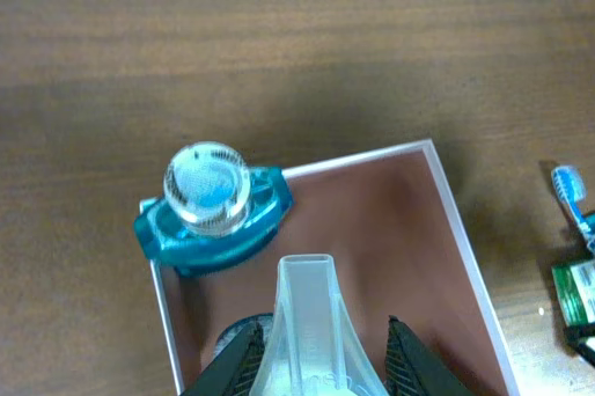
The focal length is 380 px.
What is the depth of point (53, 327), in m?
0.267
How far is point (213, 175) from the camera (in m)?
0.139
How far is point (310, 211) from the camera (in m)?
0.325
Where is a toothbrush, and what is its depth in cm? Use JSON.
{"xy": [568, 187], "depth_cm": 37.6}
